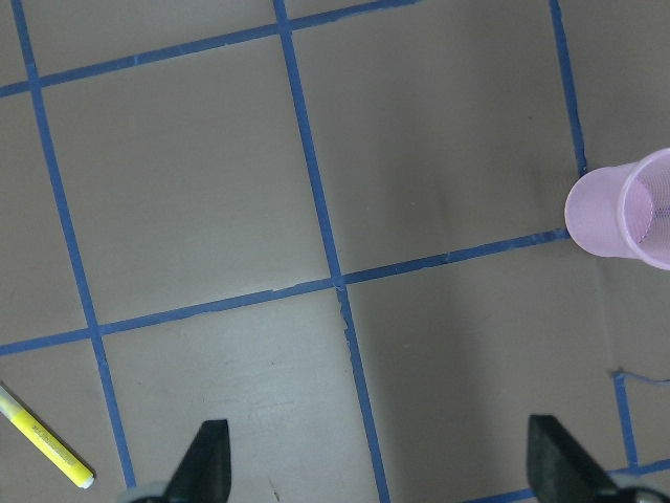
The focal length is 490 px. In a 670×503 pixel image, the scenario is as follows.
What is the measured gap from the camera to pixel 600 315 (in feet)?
1.502

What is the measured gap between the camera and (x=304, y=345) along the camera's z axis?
466 millimetres

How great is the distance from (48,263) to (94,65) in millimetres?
193

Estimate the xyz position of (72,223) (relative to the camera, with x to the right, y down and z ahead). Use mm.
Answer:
(-253, -28, 463)

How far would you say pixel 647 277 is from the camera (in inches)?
17.89

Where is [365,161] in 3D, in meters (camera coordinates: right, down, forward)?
(0.026, -0.086, 0.454)

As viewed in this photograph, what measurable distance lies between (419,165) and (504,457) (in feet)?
0.960

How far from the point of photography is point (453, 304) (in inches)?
18.13

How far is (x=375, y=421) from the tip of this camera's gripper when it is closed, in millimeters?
328

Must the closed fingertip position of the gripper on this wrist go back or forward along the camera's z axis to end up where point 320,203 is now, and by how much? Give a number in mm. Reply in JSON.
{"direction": "forward", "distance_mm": 297}

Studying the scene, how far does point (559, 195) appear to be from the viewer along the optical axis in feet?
1.482

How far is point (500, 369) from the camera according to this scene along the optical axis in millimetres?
464

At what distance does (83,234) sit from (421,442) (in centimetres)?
38.2

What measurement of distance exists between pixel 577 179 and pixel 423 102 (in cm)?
16.0

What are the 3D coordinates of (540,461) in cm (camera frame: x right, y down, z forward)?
(5.6, 5.8, 13.5)

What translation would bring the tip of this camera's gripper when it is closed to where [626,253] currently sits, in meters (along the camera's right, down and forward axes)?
(0.209, -0.058, 0.211)

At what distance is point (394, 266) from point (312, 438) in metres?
0.185

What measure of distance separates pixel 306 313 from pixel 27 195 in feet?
0.947

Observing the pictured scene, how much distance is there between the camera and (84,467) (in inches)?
18.72

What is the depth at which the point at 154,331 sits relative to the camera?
0.468m

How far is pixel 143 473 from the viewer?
1.569 feet

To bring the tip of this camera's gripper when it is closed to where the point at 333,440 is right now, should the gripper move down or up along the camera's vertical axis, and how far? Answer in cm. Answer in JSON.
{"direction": "down", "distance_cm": 12.5}
